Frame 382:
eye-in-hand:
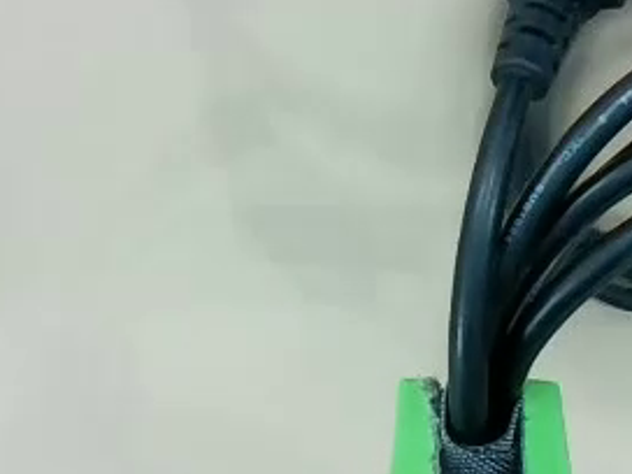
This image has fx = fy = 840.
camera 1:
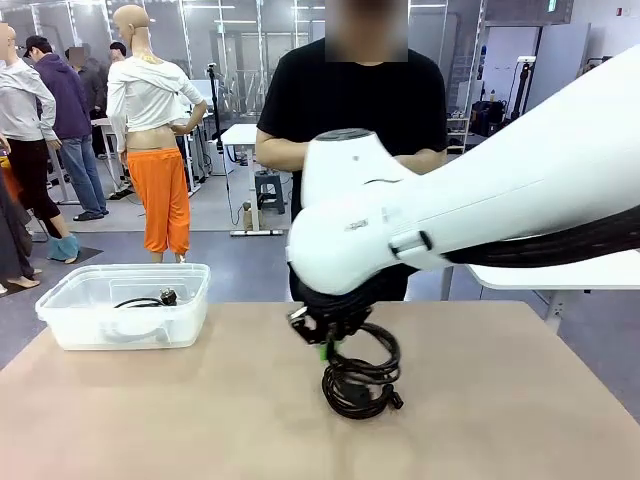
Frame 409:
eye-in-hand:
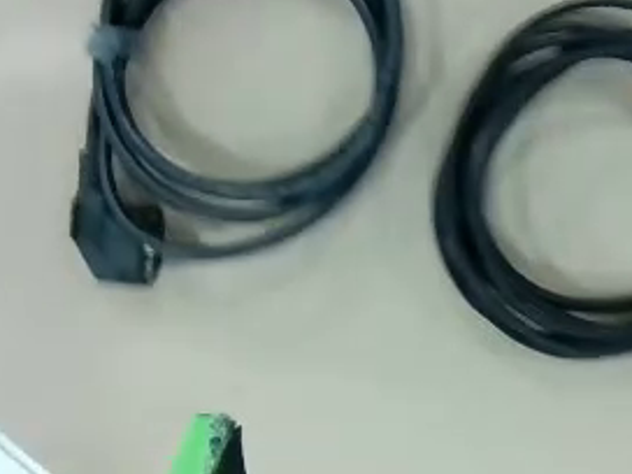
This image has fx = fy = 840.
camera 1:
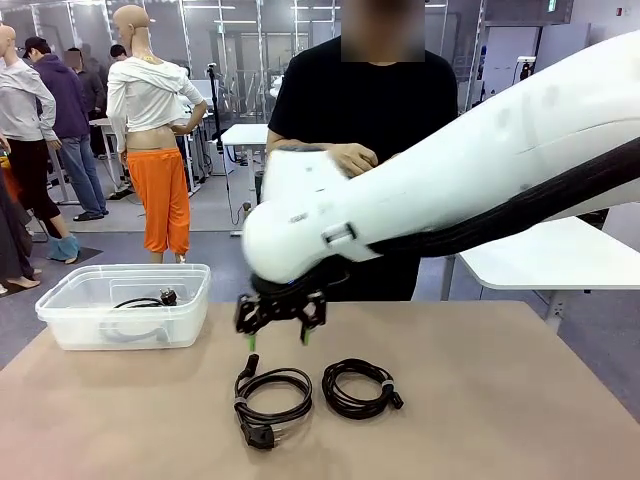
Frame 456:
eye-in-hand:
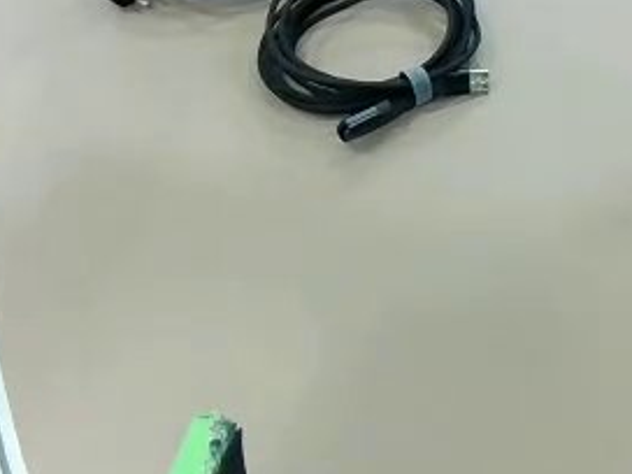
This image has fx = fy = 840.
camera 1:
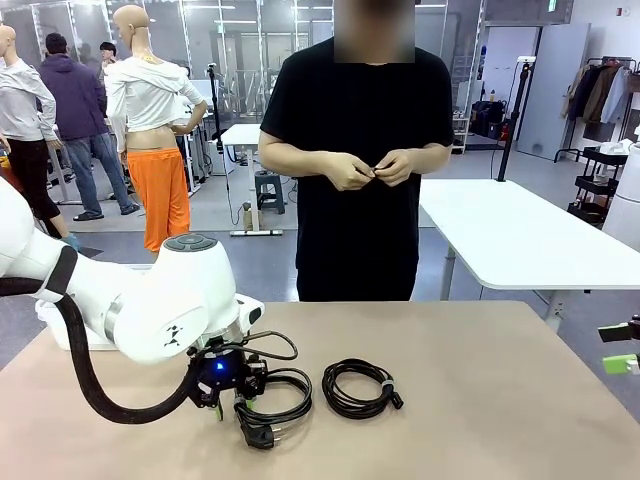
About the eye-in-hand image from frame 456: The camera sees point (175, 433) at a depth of 37.9 cm.
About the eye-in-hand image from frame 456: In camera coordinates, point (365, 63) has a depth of 50.5 cm.
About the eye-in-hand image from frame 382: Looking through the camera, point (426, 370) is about 30.4 cm away.
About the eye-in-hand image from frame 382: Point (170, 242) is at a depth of 30.3 cm.
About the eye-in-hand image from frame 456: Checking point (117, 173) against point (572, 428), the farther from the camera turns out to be point (117, 173).
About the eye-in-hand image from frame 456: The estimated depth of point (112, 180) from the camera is 48.9 cm.
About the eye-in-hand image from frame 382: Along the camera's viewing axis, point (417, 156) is 28.0 cm out.
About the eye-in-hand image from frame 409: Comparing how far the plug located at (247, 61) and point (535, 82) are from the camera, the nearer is point (535, 82).
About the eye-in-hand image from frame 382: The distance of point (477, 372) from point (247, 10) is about 17.7 cm.
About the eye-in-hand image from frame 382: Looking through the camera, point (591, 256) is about 13.0 cm away.
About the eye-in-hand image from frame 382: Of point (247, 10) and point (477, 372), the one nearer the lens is point (477, 372).
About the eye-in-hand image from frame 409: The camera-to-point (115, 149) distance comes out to 36.5 cm.
